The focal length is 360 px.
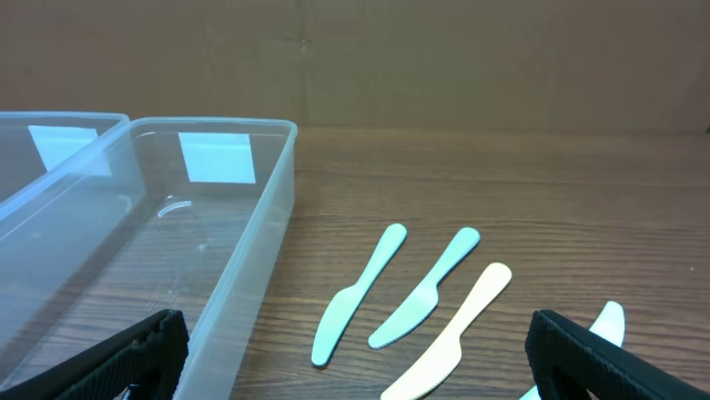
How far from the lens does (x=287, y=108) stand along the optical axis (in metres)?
0.609

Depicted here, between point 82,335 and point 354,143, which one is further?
point 354,143

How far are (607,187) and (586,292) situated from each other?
20.6cm

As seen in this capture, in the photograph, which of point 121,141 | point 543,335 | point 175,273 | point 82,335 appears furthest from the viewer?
point 121,141

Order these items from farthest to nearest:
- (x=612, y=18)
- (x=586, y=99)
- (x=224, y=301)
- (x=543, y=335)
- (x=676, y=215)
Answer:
(x=586, y=99) > (x=612, y=18) > (x=676, y=215) > (x=224, y=301) > (x=543, y=335)

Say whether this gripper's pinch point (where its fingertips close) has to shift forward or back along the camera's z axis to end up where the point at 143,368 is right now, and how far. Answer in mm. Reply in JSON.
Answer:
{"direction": "back", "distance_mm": 18}

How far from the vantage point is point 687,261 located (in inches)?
13.59

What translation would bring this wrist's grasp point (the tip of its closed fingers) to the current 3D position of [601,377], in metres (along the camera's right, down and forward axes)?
(0.048, -0.001, -0.027)

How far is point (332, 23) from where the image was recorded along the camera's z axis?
531 millimetres

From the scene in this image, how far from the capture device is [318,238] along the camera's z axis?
380 mm

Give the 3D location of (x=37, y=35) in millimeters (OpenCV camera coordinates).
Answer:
(-496, -257, 563)

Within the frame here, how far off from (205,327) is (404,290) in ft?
0.614

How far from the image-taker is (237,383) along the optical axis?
0.252 m

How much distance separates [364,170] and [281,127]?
153 mm

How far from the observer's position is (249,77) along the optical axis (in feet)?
1.910

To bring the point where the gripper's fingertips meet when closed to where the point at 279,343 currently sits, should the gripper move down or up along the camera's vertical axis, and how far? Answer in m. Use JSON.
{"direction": "down", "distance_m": 0.077}

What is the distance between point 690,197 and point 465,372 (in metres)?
0.398

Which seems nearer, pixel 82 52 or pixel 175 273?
pixel 175 273

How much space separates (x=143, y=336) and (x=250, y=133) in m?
0.334

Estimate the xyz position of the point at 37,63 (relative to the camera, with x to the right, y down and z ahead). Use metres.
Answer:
(-0.519, -0.222, 0.589)

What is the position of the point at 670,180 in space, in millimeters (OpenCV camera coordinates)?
(418, -24, 467)

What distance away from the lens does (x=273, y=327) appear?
0.289 metres

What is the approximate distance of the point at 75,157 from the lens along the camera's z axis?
321 mm

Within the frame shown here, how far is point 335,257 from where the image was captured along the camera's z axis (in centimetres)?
35.6

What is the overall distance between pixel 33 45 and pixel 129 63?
149mm

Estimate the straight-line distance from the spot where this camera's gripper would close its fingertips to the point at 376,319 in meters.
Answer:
0.212

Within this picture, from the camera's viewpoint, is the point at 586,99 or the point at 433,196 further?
the point at 586,99
